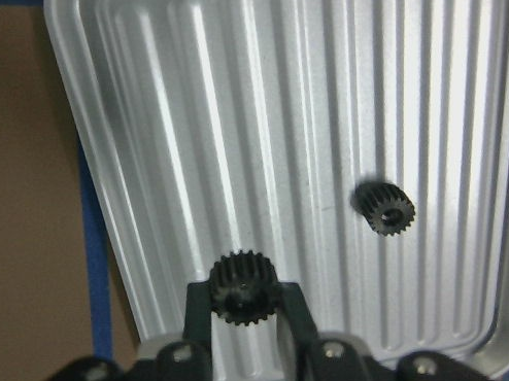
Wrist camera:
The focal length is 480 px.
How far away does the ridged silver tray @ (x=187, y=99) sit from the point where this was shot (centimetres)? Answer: It's about 19.8 centimetres away.
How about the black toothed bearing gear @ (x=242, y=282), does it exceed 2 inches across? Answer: No
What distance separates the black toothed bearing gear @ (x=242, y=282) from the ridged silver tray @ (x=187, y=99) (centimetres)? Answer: ~8.2 centimetres
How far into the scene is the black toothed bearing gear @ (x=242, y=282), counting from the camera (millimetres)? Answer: Its depth is about 144 millimetres.
